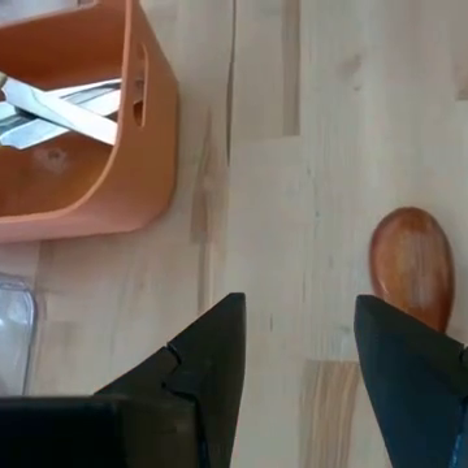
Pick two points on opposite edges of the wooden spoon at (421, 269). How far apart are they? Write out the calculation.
True size ≈ 4.0 cm
Edges: (371, 269), (453, 269)
Apparent size = 453 - 371 = 82 px
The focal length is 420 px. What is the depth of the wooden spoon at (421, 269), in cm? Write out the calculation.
Distance = focal length · true size / apparent size = 420 · 4.0 / 82 = 20.5 cm
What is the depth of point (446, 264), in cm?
20.9
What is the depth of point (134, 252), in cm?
26.2
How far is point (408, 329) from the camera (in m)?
0.08
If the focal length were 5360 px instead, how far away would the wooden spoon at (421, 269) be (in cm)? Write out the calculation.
Distance = focal length · true size / apparent size = 5360 · 4.0 / 82 = 261.5 cm
